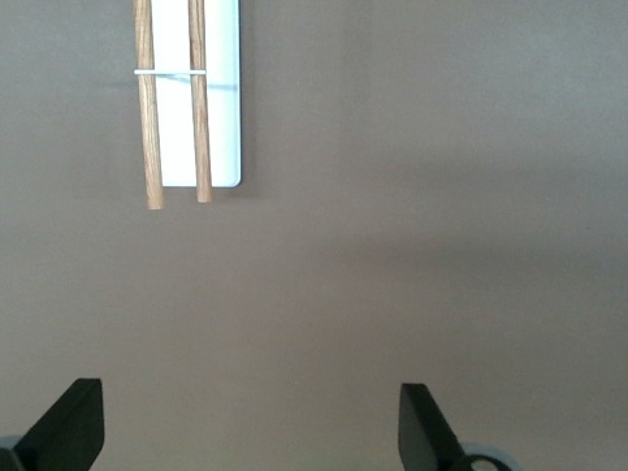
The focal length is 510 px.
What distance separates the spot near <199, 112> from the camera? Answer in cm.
around 45.3 cm
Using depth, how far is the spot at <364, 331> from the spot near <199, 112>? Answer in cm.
around 33.0 cm
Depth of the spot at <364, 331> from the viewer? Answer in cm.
around 62.4 cm
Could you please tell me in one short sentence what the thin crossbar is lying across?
The thin crossbar lies across two wooden rods.
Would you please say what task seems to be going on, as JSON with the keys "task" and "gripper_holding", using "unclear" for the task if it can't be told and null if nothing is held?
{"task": "unclear", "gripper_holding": null}
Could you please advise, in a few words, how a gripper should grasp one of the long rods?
Gently, closing across its narrow width.
